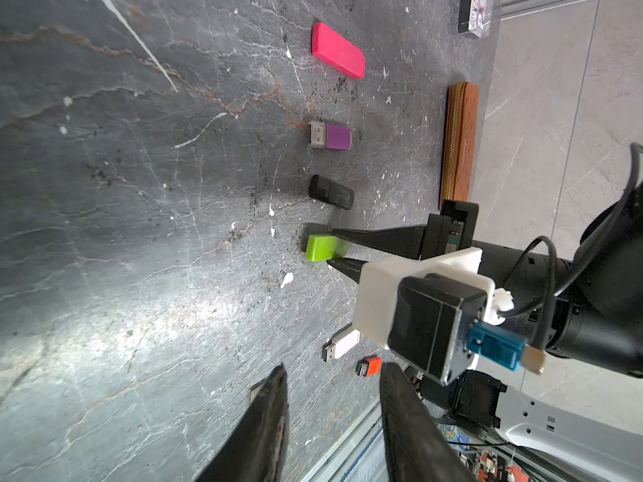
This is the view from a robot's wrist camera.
greater camera distance (the spot at pixel 243,190, the green drive at 320,247) ... the green drive at 320,247
nearest to cam (the spot at pixel 149,415|the spot at pixel 54,268) ... the spot at pixel 54,268
farther from camera (the spot at pixel 282,252 vs the spot at pixel 433,281) ... the spot at pixel 282,252
